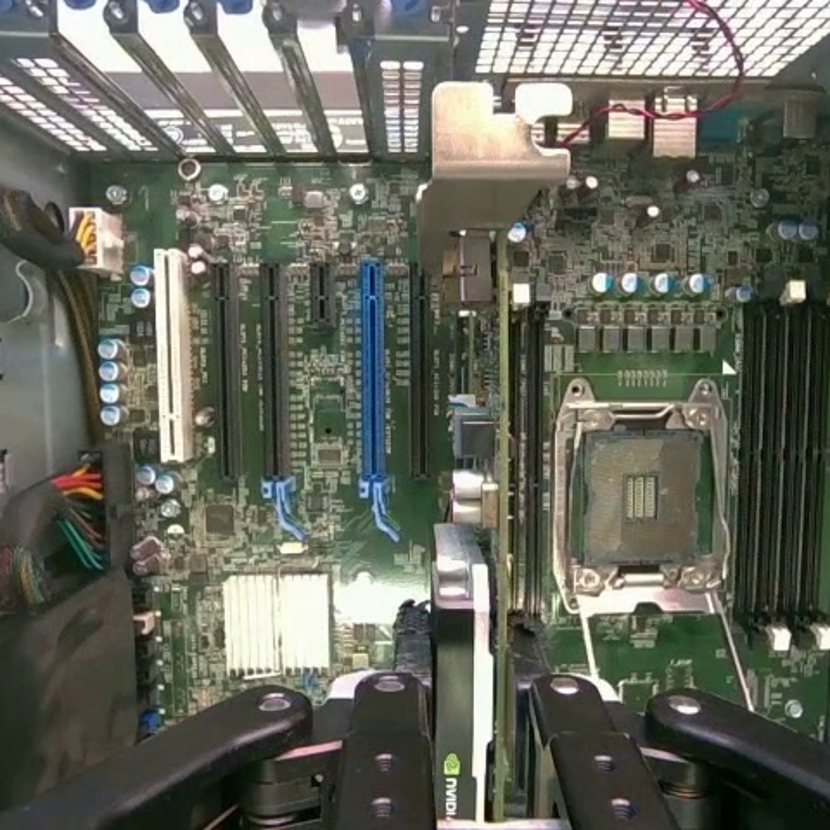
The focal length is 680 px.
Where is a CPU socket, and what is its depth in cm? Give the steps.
Location: (637, 466)
Opposite edges: (640, 402), (640, 606)
Apparent span = 606 − 402 = 204 px
Actual span ≈ 8.7 cm
Depth = focal length × actual span ÷ apparent span = 680 × 8.7 ÷ 204 = 29.0 cm
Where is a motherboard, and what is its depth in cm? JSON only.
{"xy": [306, 402], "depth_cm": 28.9}
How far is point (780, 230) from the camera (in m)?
0.28
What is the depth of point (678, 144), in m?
0.26
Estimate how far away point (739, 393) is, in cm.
29.6
